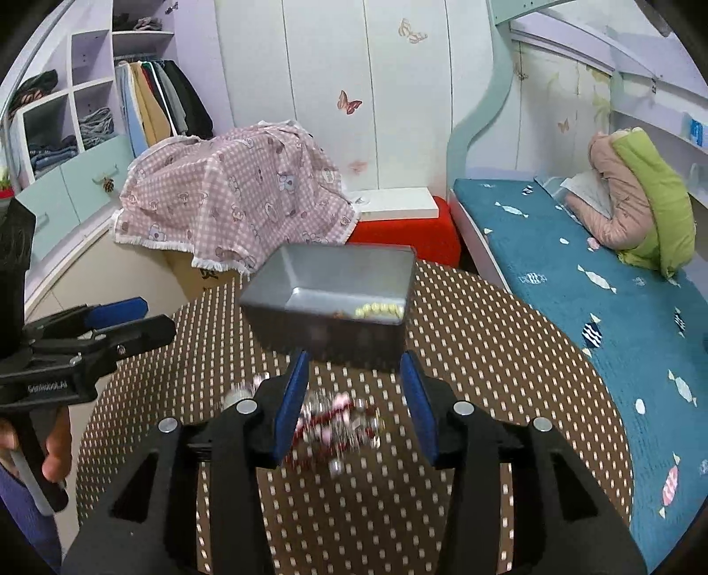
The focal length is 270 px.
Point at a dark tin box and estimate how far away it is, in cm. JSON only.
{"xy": [323, 290], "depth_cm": 31.2}
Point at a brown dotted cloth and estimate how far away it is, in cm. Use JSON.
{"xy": [377, 518], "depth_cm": 13.4}
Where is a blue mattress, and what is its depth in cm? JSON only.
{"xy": [544, 258], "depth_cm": 75.5}
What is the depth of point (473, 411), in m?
0.070
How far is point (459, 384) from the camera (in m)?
0.208
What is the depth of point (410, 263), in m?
0.254
